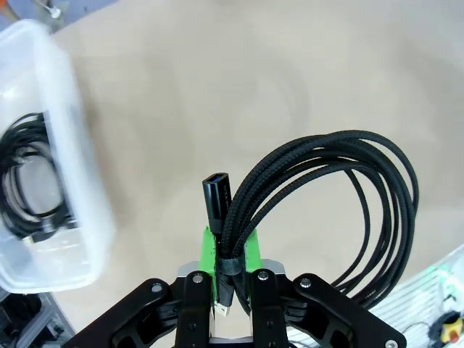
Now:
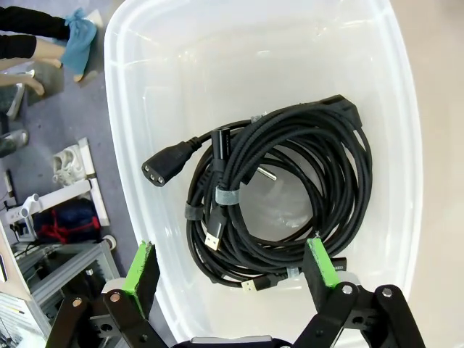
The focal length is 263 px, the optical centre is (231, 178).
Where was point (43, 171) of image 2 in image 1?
out of view
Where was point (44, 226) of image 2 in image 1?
out of view
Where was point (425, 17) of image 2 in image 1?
[154, 13]
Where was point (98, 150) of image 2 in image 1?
hidden
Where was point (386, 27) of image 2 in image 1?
[44, 53]
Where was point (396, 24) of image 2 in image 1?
[44, 49]
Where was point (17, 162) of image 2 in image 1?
out of view
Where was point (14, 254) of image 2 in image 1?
out of view
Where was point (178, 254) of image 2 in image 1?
out of view
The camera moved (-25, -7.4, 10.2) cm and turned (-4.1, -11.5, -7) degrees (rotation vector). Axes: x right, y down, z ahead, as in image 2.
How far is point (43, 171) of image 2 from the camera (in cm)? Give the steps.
Same point in image 1: out of view, so can't triangulate
Depth ≈ 140.3 cm
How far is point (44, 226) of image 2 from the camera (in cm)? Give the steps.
Same point in image 1: out of view, so can't triangulate
Depth ≈ 135.3 cm
